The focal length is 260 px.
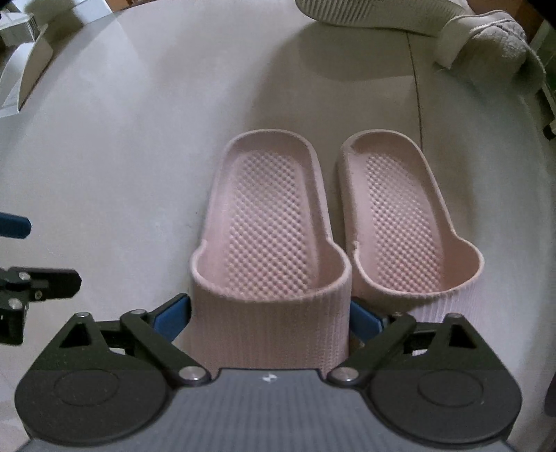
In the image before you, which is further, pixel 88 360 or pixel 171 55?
pixel 171 55

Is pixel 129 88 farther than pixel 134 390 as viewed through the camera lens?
Yes

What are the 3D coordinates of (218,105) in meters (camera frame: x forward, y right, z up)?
(0.298, -0.069, 0.173)

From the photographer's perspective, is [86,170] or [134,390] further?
[86,170]

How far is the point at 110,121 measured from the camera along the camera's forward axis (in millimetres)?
313

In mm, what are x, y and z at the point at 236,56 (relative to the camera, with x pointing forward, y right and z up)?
(305, -52, 267)

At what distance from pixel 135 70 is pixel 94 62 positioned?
17.9 cm

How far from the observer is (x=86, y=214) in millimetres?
287

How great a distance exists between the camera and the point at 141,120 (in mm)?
307

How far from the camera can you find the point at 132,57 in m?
0.34

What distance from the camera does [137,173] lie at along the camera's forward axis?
0.29m

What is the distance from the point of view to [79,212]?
11.37 inches

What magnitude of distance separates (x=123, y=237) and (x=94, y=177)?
0.12 m

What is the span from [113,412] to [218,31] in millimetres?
497

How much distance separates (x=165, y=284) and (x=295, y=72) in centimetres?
30.9

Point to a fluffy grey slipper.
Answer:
(493, 38)

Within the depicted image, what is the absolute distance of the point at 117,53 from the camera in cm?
35.4

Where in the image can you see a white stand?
(27, 72)

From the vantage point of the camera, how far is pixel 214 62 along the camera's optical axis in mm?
313
